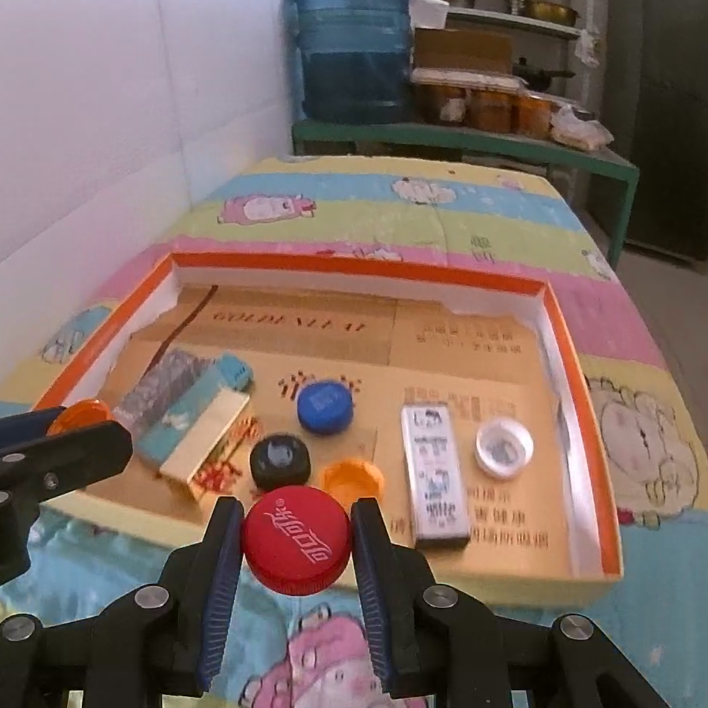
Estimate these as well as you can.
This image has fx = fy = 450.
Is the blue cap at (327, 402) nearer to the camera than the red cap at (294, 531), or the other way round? red cap
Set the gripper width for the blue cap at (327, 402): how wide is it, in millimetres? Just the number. 29
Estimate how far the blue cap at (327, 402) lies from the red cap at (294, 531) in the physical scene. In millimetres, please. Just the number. 125
